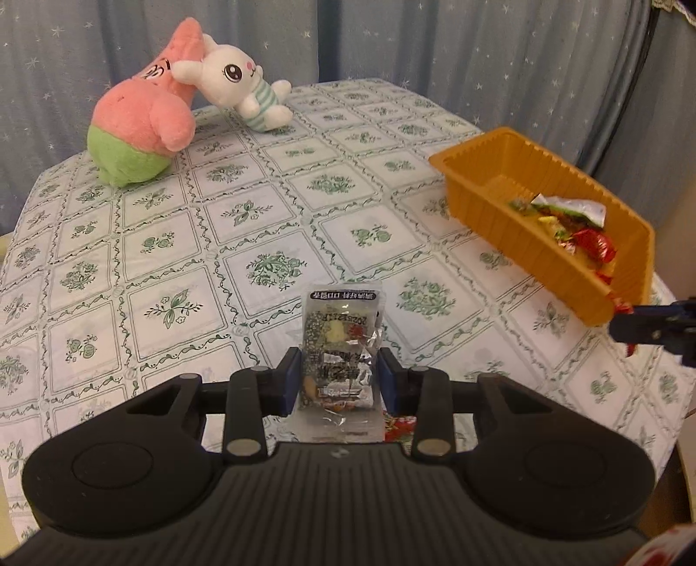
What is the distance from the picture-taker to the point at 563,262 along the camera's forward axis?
0.800ft

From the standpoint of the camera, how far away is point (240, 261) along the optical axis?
0.956 feet

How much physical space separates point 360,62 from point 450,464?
32.95 inches

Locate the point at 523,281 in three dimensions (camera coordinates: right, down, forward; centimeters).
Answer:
(18.8, 0.6, 29.3)

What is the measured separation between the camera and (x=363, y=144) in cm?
43.4

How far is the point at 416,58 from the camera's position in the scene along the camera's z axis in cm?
72.6

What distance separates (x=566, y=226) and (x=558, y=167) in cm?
8.5

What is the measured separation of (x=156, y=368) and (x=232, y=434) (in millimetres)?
199

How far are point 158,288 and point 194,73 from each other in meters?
0.282

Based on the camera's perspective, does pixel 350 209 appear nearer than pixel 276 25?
Yes

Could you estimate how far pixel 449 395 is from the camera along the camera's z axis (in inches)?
3.23

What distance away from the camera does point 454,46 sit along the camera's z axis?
0.674 meters

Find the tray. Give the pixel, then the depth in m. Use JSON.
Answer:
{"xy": [487, 143], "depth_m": 0.364}

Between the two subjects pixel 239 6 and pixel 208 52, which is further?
pixel 239 6

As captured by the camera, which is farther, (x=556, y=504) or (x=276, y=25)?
(x=276, y=25)

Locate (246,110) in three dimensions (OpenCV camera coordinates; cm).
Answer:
(-13.0, -23.1, 40.0)

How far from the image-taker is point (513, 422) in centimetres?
6.3

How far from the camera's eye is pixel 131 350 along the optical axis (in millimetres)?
226
